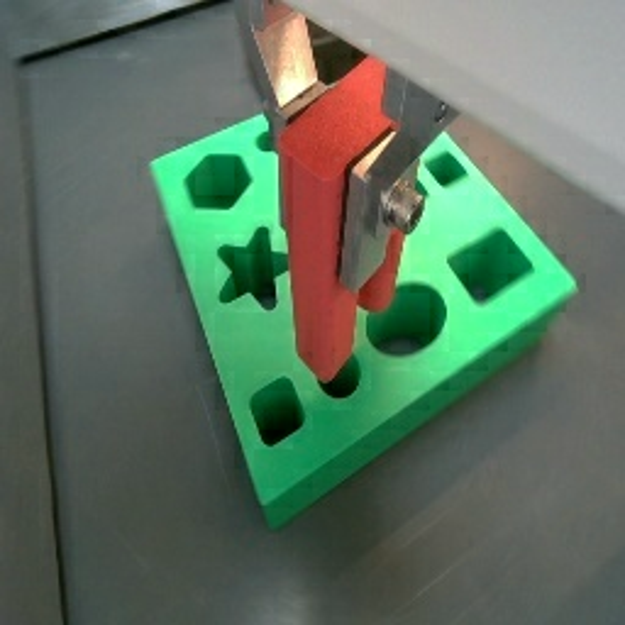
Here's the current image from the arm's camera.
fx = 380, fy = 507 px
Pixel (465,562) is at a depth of 228 mm.
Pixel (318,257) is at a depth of 134 mm.
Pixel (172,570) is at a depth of 229 mm.
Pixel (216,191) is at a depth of 337 mm.
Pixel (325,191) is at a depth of 114 mm.
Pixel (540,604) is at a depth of 219 mm.
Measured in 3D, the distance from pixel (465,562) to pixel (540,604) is 43 mm.
